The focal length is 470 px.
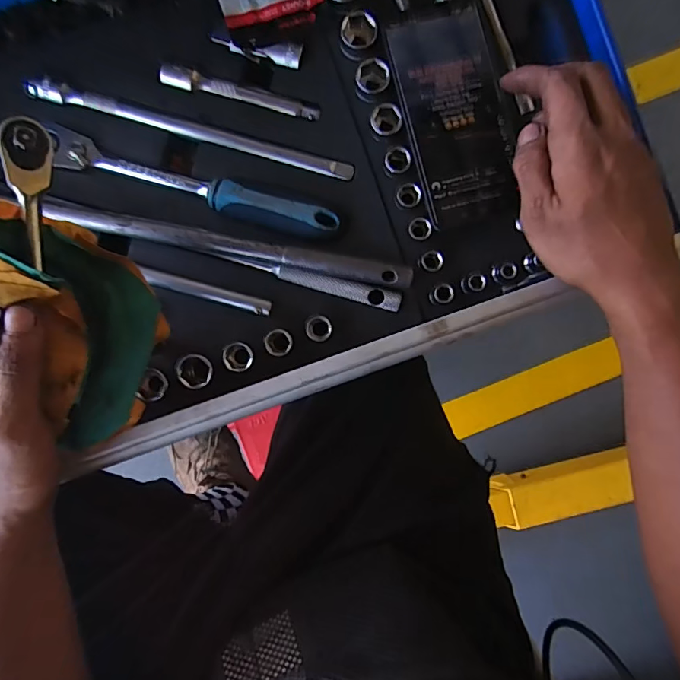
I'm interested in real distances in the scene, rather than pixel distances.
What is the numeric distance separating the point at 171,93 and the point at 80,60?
7.8 centimetres

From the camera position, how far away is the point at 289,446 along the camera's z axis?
44.3 centimetres

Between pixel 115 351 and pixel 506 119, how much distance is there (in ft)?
1.077

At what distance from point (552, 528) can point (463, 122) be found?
39.96 inches

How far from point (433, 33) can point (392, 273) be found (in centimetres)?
18.3

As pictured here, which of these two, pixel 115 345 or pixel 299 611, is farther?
pixel 299 611

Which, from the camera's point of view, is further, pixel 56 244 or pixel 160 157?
pixel 160 157

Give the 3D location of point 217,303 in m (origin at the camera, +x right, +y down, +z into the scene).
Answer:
(-0.092, -0.028, 0.352)

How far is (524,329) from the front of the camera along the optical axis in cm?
126.9

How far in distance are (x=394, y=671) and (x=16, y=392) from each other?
28.1cm

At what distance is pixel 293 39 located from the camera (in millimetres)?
360

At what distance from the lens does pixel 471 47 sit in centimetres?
35.1

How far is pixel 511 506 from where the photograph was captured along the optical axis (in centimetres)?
111.3

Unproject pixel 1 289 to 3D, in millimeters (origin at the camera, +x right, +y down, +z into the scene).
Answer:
(-178, -27, 245)

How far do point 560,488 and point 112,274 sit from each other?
1.088 metres

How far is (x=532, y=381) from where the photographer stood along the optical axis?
3.779 ft

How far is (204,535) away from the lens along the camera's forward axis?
42.1 cm

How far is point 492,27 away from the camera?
0.361 meters

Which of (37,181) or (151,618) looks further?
(151,618)

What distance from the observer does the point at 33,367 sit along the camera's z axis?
249 mm

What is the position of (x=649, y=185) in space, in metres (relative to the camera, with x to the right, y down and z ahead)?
(0.187, -0.093, 0.280)
